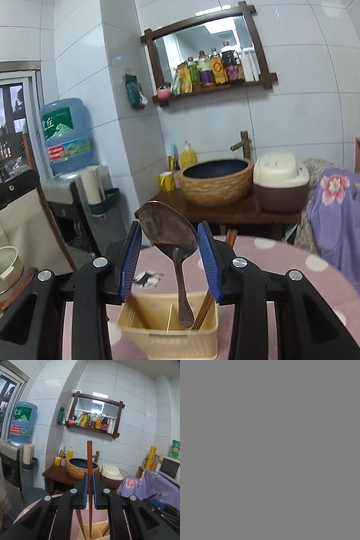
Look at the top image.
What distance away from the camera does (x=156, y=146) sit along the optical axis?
1.188m

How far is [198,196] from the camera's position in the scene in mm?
827

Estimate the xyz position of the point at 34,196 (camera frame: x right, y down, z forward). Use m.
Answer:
(-0.837, 0.099, 0.873)

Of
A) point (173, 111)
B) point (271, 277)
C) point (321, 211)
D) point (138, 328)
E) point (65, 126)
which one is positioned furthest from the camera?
point (173, 111)

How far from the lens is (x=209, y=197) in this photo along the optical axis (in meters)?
0.808

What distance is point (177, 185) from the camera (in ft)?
3.883

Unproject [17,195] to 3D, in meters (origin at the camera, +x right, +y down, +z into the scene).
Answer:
(-0.144, 0.014, 0.125)

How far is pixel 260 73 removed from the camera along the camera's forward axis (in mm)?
857

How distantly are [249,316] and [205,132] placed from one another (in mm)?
1154

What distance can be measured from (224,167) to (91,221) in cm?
76.4

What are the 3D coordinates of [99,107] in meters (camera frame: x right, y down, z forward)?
(-0.425, -0.386, 0.901)

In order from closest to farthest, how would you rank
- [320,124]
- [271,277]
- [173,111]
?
1. [271,277]
2. [320,124]
3. [173,111]

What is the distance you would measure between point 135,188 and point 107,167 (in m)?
0.205

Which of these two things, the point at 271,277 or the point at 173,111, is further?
the point at 173,111

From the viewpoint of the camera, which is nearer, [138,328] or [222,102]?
[138,328]

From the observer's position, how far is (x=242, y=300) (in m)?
0.056

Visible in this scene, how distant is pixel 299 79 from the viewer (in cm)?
81.2

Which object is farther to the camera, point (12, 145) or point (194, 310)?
point (12, 145)

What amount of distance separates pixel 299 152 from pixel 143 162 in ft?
3.005

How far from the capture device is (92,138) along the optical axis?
989mm

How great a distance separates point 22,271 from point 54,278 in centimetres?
80.2

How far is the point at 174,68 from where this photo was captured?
107.8cm

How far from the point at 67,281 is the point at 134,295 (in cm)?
24.2
